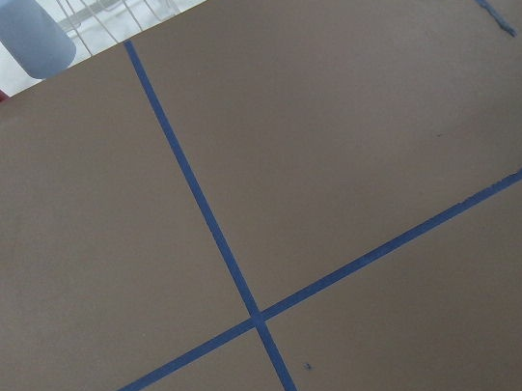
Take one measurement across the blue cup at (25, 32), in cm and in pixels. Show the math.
Actual size ~ 7.4 cm
Edge pixels: (6, 50), (47, 12)
Apparent size = sqrt((47 - 6)**2 + (50 - 12)**2) = 56 px
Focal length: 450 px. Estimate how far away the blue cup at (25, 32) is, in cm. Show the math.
Distance = focal length * actual size / apparent size = 450 * 7.4 / 56 = 59.5 cm
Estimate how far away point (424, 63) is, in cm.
51.7
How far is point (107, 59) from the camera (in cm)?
57.0
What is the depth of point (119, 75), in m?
0.559
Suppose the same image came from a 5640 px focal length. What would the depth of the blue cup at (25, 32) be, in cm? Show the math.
Distance = focal length * actual size / apparent size = 5640 * 7.4 / 56 = 745.3 cm
